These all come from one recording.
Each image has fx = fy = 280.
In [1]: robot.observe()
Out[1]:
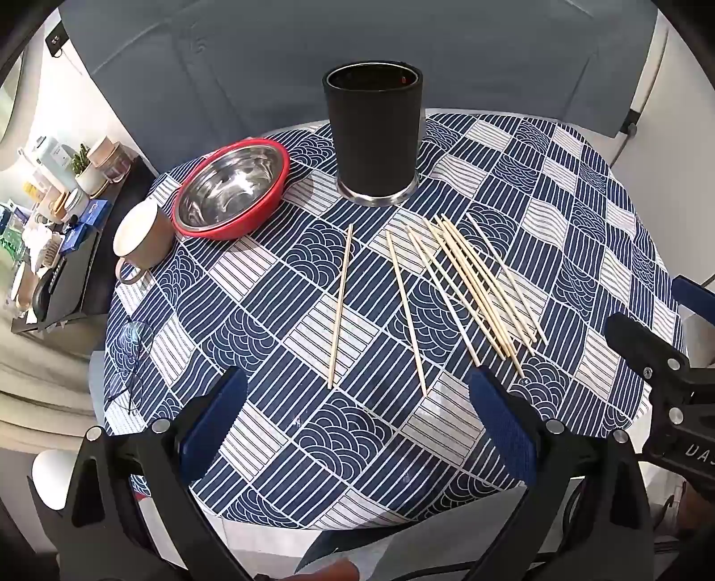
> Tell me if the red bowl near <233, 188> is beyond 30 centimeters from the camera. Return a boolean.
True
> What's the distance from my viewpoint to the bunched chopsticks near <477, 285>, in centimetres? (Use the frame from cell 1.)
28.8
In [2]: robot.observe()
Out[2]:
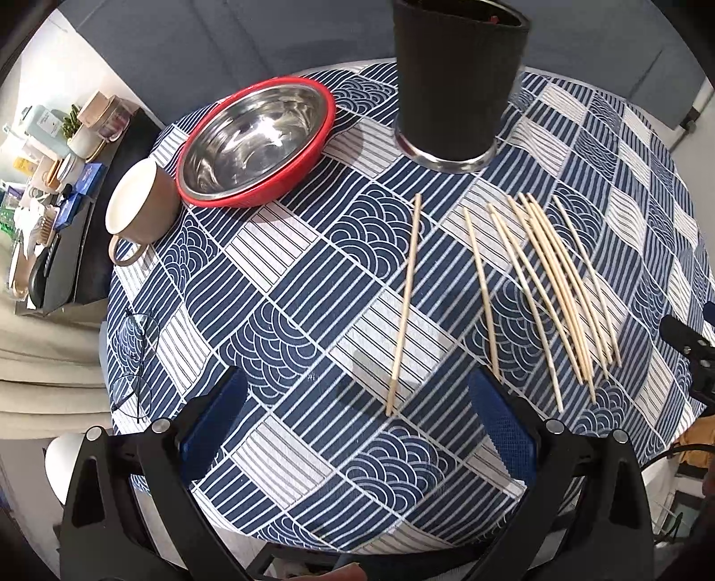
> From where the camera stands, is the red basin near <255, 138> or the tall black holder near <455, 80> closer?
tall black holder
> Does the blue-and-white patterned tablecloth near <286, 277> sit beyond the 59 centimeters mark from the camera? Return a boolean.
False
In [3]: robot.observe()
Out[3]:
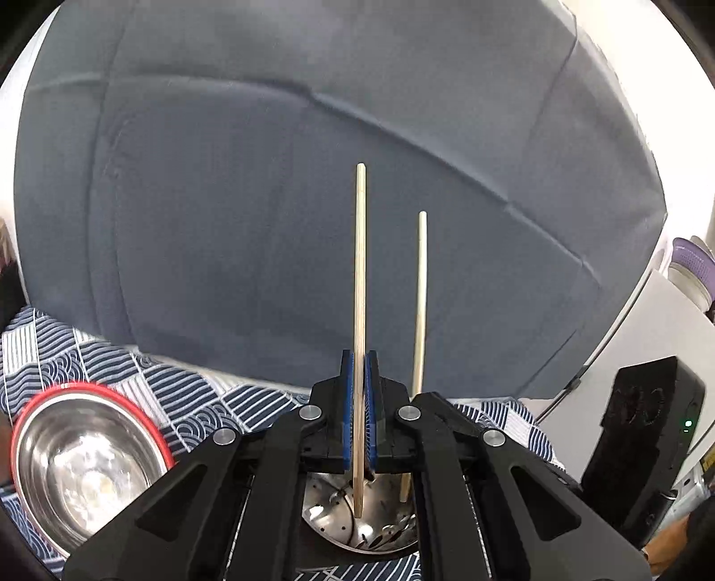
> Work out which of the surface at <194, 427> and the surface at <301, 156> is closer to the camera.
surface at <301, 156>
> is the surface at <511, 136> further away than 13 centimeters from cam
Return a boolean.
True
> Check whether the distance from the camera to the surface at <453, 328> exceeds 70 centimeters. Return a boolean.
False
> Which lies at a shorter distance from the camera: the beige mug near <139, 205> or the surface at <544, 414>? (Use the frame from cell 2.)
surface at <544, 414>
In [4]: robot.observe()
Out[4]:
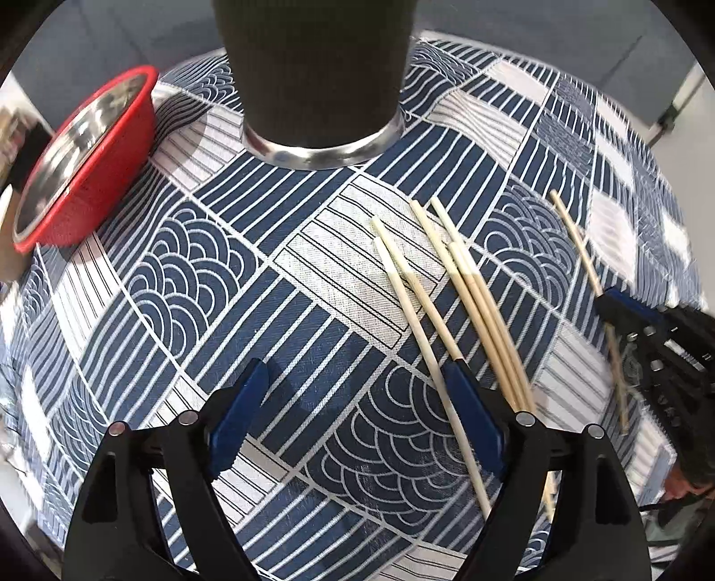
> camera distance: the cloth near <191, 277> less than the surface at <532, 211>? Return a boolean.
True
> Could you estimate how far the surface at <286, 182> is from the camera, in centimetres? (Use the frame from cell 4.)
14.8
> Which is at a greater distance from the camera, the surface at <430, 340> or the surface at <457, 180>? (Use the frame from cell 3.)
surface at <430, 340>
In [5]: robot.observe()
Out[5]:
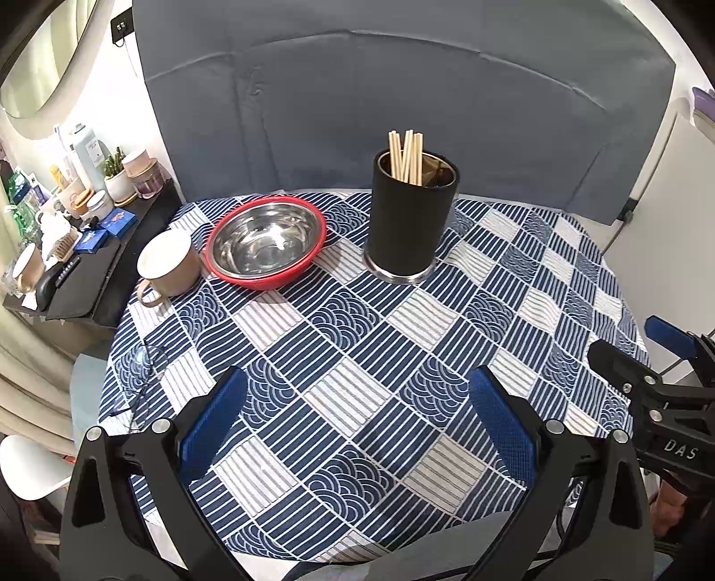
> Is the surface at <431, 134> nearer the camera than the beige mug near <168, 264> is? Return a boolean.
False
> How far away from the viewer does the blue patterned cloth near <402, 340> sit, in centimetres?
34.6
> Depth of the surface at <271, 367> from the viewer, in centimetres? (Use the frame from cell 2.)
23.6
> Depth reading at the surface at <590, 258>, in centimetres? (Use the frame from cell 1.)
28.8
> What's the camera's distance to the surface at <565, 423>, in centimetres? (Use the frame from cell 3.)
58.0
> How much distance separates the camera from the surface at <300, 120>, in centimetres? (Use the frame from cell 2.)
24.4
